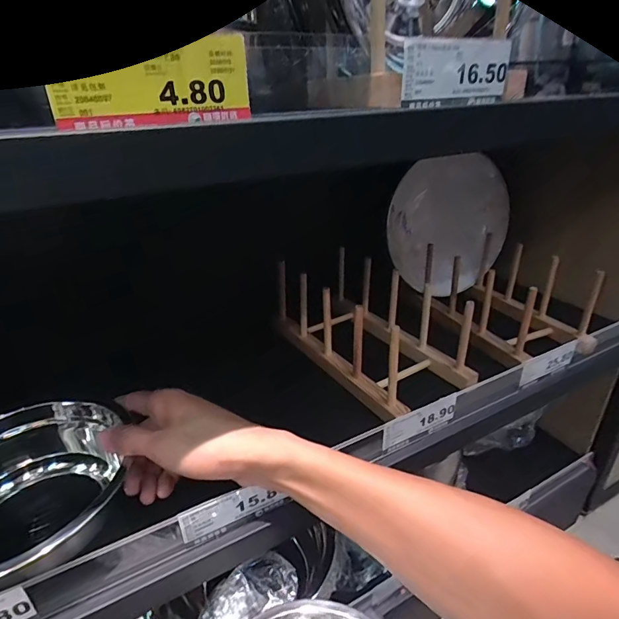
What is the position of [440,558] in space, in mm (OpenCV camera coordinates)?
(82, 157, 260)

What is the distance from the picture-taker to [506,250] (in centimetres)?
63.5

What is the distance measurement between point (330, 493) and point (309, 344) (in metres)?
0.26

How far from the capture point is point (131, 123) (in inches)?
7.74

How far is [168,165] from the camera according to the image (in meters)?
0.60

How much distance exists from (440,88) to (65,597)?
0.43 metres

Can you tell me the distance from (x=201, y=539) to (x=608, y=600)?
10.74 inches

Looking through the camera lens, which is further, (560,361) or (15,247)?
(15,247)

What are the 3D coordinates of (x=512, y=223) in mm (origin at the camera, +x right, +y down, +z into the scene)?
(321, -137, 654)

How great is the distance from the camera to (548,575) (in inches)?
9.51

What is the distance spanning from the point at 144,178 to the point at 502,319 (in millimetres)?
569

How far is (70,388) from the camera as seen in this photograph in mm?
575

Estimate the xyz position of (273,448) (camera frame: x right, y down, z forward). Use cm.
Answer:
(-2.6, 10.1, 30.1)

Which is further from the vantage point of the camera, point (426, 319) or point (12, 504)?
point (426, 319)

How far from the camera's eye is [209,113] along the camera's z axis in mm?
212

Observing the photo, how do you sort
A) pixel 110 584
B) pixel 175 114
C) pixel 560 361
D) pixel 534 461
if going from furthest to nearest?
pixel 534 461 → pixel 560 361 → pixel 110 584 → pixel 175 114

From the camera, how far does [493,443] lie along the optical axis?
2.203 ft

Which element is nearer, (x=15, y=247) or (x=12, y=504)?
(x=12, y=504)

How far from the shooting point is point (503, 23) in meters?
0.30

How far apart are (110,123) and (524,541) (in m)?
0.33

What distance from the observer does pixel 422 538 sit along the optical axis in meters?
0.26

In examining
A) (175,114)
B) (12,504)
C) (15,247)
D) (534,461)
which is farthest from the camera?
(534,461)

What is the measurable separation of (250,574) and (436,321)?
40.9cm
